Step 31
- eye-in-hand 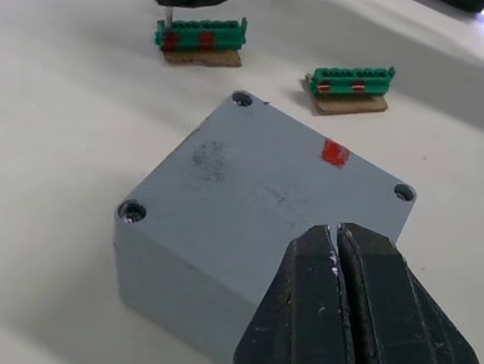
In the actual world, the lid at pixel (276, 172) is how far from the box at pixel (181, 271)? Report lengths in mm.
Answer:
roughly 43 millimeters
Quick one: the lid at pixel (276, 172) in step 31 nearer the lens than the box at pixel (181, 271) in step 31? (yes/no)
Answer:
no
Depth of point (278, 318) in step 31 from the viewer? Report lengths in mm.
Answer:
roughly 67 millimeters
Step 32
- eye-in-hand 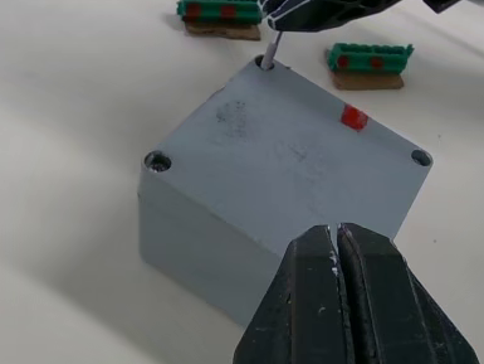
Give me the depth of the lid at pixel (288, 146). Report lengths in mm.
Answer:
roughly 152 millimeters
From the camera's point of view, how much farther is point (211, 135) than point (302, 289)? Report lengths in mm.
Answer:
roughly 79 millimeters
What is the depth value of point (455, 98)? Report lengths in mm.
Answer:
roughly 265 millimeters
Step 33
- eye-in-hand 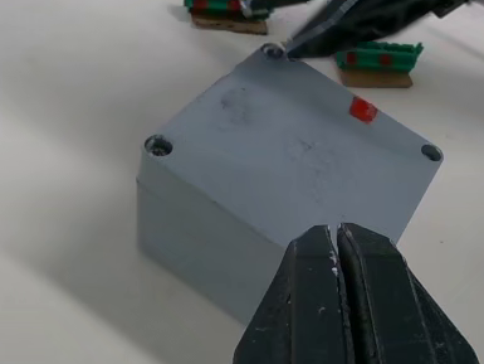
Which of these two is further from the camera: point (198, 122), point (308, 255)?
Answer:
point (198, 122)
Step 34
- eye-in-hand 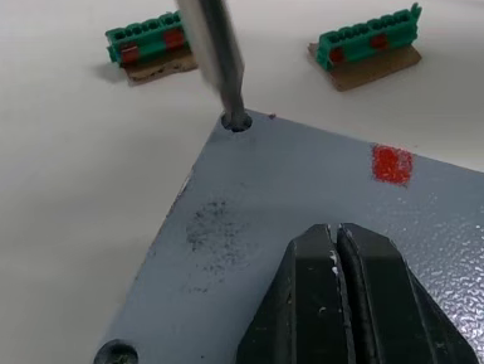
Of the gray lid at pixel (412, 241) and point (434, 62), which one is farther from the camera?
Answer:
point (434, 62)
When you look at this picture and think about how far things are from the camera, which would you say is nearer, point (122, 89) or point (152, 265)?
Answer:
point (152, 265)
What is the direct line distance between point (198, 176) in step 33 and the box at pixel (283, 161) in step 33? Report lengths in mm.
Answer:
roughly 25 millimeters
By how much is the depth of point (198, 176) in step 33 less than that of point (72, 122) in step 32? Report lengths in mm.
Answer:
74 millimeters
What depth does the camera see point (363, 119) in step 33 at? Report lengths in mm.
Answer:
roughly 154 millimeters
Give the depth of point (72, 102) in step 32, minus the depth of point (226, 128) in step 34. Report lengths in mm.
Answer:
98 millimeters
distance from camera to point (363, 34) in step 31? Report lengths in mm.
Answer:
roughly 293 millimeters
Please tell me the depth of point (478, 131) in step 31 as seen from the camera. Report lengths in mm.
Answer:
roughly 269 millimeters
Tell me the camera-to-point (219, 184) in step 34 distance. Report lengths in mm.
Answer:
roughly 105 millimeters
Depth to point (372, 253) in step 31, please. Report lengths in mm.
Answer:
roughly 75 millimeters
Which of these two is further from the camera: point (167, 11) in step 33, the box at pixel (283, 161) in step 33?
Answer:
point (167, 11) in step 33
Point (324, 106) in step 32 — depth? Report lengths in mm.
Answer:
roughly 167 millimeters
